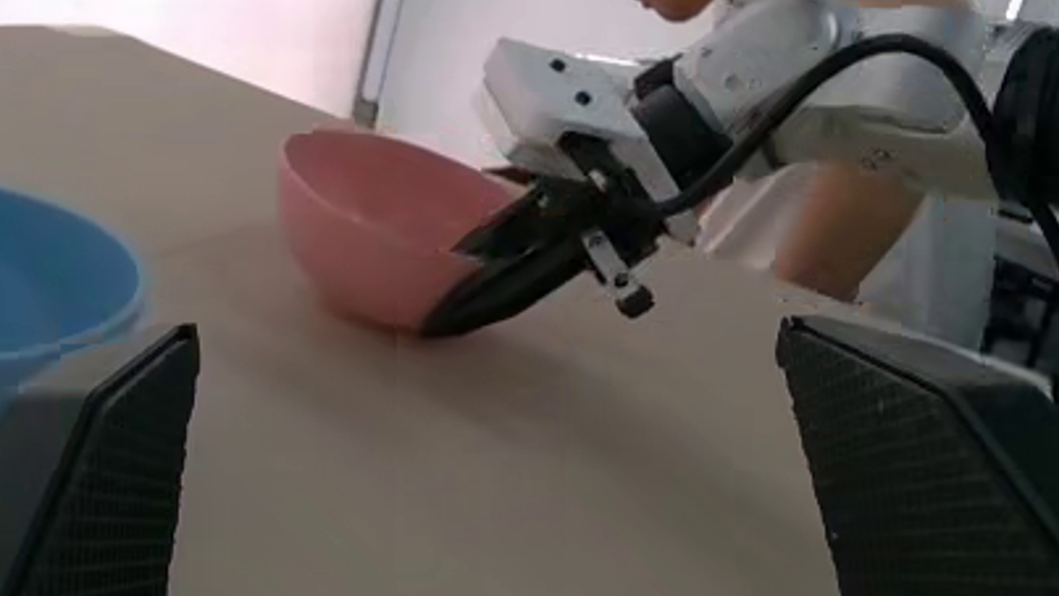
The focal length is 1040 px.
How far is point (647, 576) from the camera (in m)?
0.335
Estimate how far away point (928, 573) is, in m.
0.075
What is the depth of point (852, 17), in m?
0.379
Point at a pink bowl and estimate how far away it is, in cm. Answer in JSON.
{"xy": [411, 192], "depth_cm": 55.2}
